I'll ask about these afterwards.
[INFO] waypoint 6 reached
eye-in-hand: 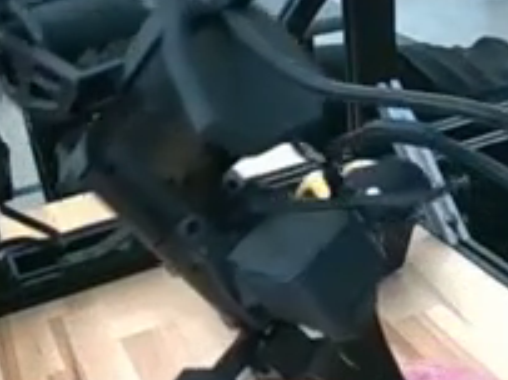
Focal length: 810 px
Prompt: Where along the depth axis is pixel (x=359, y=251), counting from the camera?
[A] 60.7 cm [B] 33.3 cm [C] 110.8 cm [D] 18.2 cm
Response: [B]

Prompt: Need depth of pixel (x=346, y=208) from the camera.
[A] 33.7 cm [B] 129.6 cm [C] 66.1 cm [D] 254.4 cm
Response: [A]

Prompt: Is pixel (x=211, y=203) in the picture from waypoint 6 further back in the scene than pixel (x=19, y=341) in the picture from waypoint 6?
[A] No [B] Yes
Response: [A]

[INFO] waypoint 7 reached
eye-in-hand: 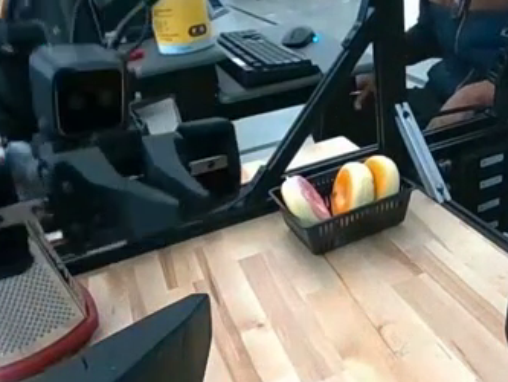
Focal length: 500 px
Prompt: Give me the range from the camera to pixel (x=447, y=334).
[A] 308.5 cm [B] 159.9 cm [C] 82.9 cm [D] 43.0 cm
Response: [D]

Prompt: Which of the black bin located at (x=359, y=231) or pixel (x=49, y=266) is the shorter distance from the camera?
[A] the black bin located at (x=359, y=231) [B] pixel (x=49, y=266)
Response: [B]

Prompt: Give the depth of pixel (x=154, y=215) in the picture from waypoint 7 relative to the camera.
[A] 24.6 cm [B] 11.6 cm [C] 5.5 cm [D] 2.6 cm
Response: [A]

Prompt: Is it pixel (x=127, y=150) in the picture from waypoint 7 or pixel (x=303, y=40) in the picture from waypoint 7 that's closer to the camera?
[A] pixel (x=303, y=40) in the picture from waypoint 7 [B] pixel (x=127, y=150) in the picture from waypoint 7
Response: [B]

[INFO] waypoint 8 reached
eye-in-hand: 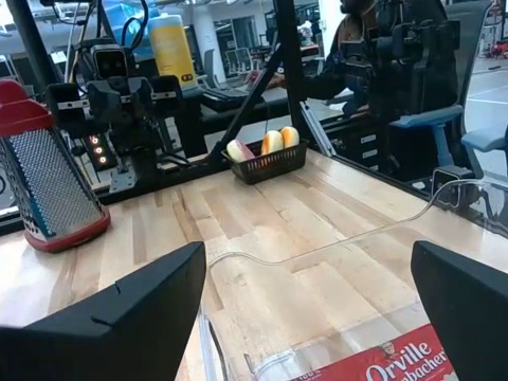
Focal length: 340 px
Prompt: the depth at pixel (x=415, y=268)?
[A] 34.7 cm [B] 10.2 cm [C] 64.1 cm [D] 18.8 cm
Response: [B]

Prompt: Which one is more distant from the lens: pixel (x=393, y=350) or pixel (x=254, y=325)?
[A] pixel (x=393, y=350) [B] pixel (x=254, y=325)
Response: [B]

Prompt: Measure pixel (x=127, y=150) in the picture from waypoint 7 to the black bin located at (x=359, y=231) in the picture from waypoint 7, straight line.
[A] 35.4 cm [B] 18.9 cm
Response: [A]

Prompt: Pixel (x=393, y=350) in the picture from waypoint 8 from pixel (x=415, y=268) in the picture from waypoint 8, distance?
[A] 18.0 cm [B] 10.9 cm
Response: [A]

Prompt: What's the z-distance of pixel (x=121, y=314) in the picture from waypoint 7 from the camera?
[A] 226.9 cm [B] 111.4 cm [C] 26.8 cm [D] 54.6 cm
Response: [D]

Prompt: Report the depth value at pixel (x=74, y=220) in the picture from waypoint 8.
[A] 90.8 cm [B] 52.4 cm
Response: [B]

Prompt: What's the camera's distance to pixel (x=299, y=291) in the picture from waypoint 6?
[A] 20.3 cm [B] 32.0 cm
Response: [B]

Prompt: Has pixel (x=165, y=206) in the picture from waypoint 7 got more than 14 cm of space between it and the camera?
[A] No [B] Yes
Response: [B]

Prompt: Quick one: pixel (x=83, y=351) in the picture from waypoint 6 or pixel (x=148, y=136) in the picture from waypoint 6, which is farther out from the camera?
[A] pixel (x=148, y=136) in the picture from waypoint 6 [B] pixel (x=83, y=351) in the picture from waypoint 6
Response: [B]

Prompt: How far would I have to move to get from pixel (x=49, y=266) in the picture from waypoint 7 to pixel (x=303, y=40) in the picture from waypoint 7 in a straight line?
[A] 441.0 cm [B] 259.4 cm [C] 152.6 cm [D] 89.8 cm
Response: [D]

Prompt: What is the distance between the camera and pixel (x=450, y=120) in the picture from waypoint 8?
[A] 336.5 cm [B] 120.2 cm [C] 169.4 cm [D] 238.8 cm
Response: [B]

